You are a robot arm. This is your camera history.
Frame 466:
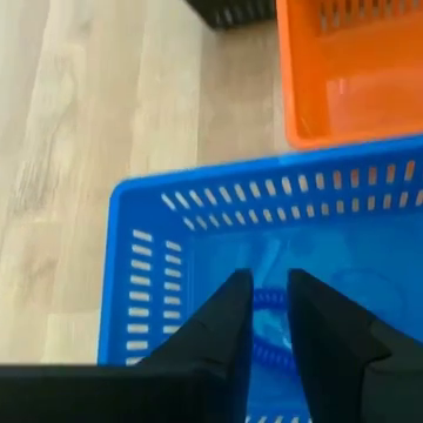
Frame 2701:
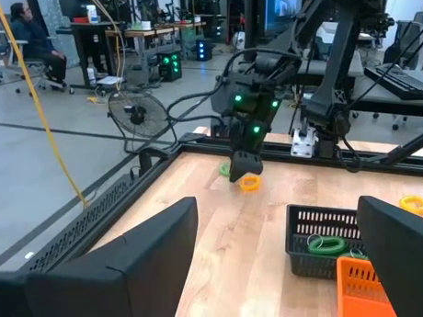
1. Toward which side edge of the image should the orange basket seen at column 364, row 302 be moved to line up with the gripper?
Left.
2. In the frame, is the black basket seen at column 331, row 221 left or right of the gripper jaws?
Right.
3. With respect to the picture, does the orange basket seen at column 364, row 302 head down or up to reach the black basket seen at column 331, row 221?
Up.
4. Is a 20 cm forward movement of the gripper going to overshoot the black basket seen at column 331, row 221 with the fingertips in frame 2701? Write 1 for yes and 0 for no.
0
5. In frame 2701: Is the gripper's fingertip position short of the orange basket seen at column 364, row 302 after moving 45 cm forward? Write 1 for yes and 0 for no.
0
